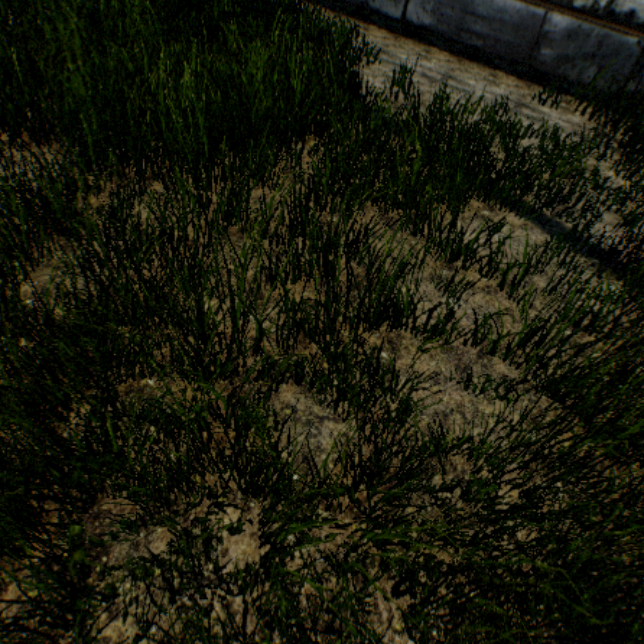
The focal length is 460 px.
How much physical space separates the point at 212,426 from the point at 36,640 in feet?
3.68

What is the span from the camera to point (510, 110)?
5.68m

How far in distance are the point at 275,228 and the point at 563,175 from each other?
110 inches

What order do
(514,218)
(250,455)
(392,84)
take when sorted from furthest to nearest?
1. (392,84)
2. (514,218)
3. (250,455)

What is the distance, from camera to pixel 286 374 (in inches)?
109

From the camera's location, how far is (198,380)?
2167mm

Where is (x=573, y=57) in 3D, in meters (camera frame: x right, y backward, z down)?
(3.16, -5.88, -3.29)

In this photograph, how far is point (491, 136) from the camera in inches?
191

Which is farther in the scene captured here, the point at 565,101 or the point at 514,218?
the point at 565,101

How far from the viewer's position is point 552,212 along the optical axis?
14.1 feet

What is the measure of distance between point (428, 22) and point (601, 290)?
506cm

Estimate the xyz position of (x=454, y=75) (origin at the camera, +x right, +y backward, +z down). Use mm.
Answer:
(1733, -6179, -3189)

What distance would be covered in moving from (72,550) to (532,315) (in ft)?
10.2

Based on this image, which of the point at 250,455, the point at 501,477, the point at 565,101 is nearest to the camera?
the point at 250,455

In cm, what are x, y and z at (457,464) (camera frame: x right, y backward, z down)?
(75, -250, 80)

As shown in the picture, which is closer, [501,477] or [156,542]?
[156,542]

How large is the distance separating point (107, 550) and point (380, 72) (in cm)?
593

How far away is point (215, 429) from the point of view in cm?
249

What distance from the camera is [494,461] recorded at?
231 centimetres

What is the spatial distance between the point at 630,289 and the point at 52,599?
3805 millimetres

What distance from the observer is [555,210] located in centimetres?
432

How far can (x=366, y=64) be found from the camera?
6.02 metres

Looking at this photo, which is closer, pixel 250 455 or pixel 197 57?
pixel 250 455
